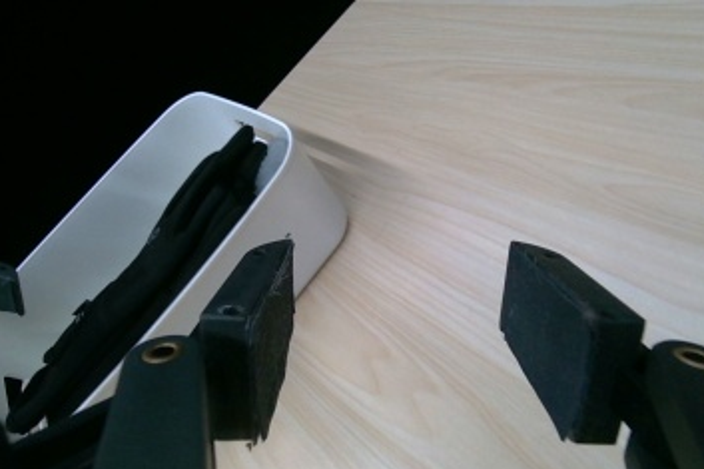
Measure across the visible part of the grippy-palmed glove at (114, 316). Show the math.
Real size ≈ 22.8 cm
Edges: (17, 432), (261, 142)
Size in the image = √((261 - 17)² + (432 - 142)²) = 379 px
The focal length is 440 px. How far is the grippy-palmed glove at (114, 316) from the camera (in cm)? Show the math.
Depth = focal length · real size / size in the image = 440 · 22.8 / 379 = 26.5 cm
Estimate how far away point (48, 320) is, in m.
0.387
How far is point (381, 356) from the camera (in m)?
0.278
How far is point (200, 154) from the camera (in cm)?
42.3
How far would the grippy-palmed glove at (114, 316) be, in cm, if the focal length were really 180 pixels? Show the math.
Depth = focal length · real size / size in the image = 180 · 22.8 / 379 = 10.8 cm
